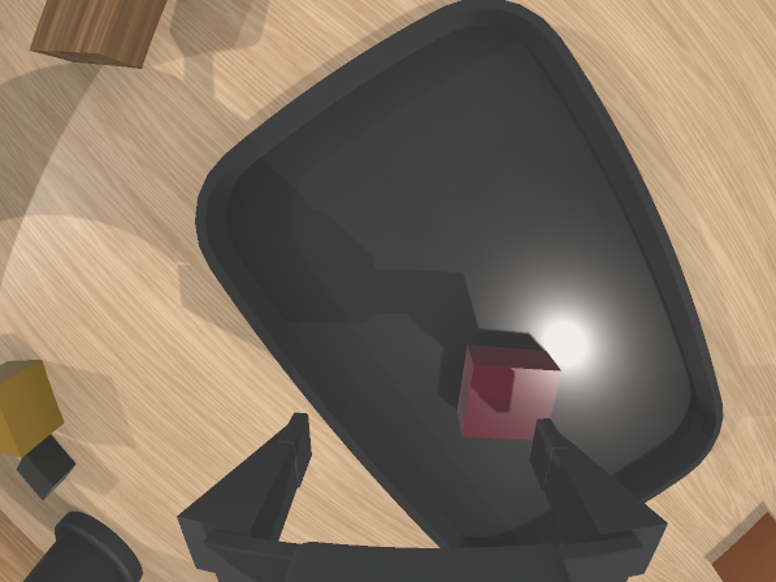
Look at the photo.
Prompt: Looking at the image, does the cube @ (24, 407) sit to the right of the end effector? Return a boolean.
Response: false

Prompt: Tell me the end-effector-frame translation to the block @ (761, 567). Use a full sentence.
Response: Relative to the jaws and in their own frame, the block @ (761, 567) is 287 mm right, 172 mm down and 18 mm forward.

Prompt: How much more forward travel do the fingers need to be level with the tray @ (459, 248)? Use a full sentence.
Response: Looking down the gripper's axis, the fingertips are behind the tray by 48 mm.

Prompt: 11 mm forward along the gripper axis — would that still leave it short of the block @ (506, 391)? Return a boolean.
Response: true

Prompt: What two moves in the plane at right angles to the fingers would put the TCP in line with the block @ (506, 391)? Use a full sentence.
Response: Aiming the tool tip at the block @ (506, 391) without moving forward requires 38 mm right and 9 mm up.

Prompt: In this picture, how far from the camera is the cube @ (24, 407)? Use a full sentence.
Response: The depth of the cube @ (24, 407) is 190 mm.

